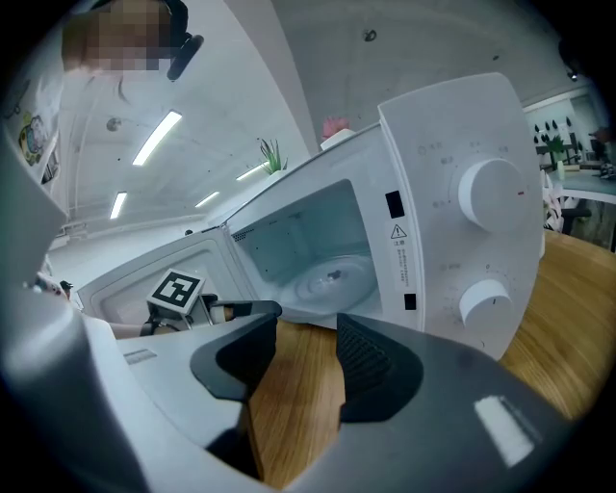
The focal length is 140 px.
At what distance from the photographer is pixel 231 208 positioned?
188.83 inches

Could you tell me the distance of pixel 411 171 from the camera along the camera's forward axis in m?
0.071

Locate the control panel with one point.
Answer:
(481, 222)

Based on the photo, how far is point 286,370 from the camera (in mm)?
180

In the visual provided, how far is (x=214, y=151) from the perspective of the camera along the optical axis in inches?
112.89

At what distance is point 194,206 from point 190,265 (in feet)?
19.608

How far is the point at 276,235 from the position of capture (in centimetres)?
41.4

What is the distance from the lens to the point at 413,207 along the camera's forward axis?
0.080m

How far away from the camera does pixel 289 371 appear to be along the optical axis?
0.177m

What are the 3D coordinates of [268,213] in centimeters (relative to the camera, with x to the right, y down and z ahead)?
(-5.7, -4.5, 20.0)

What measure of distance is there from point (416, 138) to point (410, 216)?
5.6 cm

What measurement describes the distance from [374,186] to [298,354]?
0.840ft

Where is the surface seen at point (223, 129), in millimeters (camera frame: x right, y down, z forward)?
(-1810, -2480, 2370)

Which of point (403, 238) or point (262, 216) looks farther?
point (262, 216)

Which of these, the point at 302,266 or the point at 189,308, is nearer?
the point at 189,308

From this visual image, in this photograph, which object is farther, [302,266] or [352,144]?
[302,266]

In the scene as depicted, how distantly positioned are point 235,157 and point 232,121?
1.264m

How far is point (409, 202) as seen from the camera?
0.288ft
